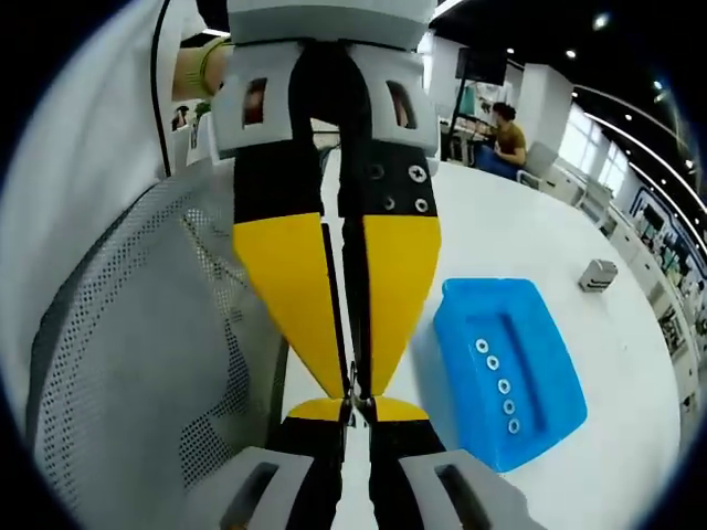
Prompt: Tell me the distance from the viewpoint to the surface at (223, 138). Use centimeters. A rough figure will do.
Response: ~5 centimeters

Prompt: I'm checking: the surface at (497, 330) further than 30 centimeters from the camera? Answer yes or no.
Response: no

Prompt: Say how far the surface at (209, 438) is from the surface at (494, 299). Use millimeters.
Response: ~298 millimeters

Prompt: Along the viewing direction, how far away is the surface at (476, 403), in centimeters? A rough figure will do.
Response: ~13 centimeters

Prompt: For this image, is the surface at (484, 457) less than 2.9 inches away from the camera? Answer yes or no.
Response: no

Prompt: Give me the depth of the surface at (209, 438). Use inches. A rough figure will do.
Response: ~5 inches

